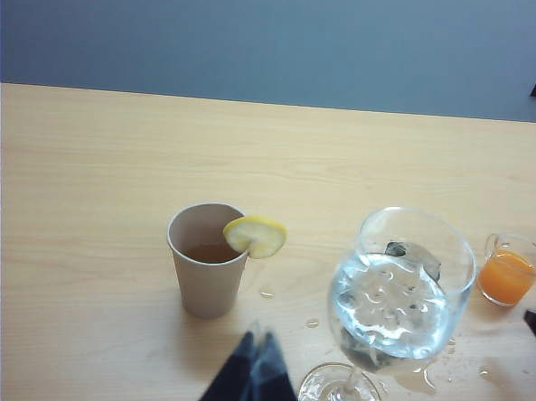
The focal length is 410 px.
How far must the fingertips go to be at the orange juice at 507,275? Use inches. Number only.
16.6
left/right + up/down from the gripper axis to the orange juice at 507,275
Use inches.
right: 9.1 and down: 8.6
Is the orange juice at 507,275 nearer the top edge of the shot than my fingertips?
yes
